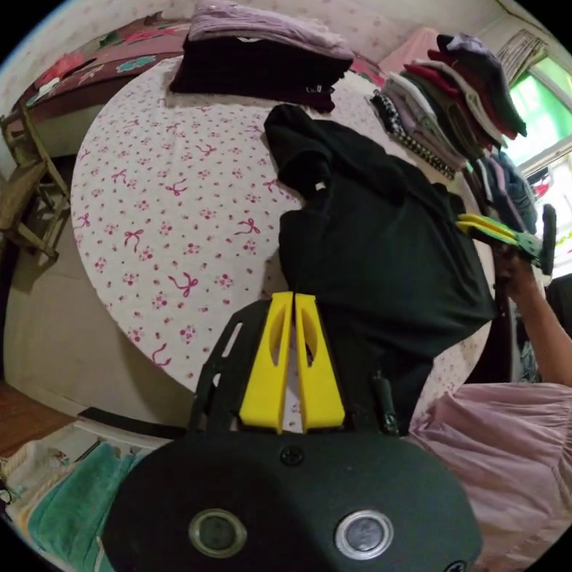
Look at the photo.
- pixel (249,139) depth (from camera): 29.9 centimeters
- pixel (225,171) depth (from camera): 26.8 centimeters
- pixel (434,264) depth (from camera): 36.9 centimeters
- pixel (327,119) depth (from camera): 39.1 centimeters
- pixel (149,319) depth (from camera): 19.3 centimeters
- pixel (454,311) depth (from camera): 35.6 centimeters
